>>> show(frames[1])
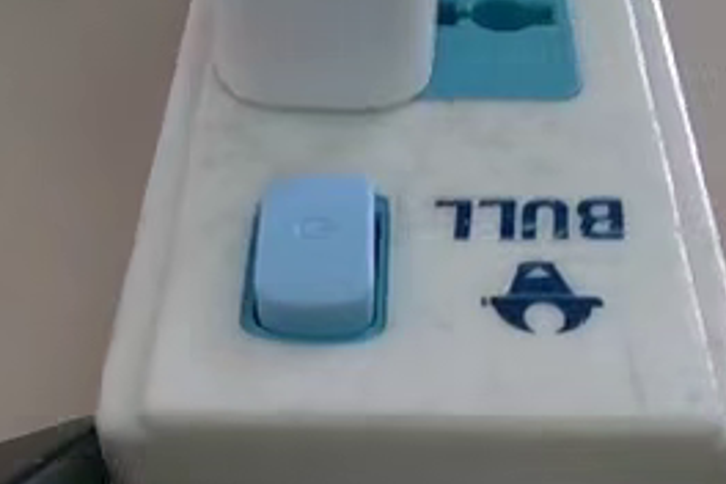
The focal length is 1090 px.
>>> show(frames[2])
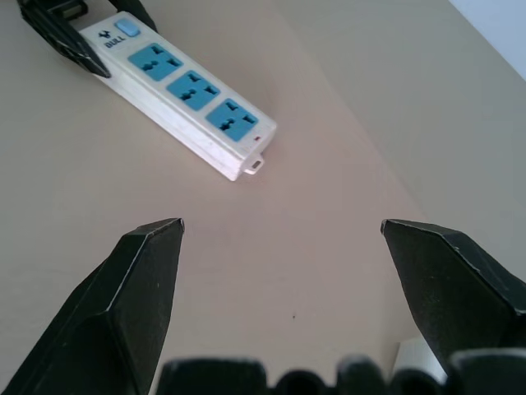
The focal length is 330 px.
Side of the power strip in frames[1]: right.
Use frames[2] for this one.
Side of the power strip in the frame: left.
